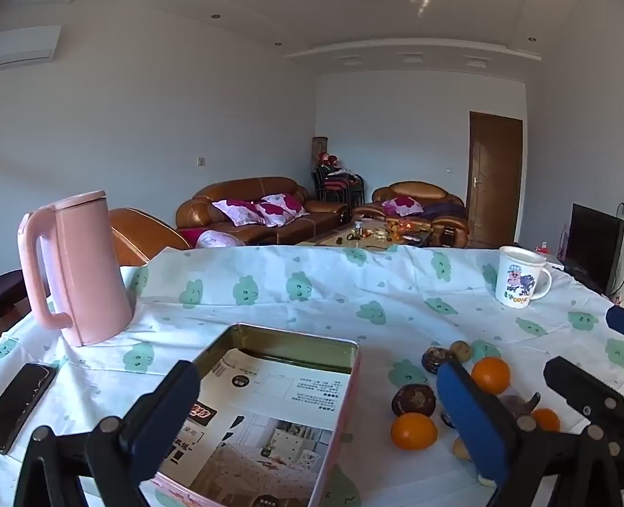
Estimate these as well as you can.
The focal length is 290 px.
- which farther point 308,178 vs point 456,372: point 308,178
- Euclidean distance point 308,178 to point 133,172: 10.0 feet
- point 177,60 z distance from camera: 7.3 feet
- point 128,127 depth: 6.6 feet
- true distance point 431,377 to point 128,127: 9.2 feet
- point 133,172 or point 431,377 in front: point 431,377
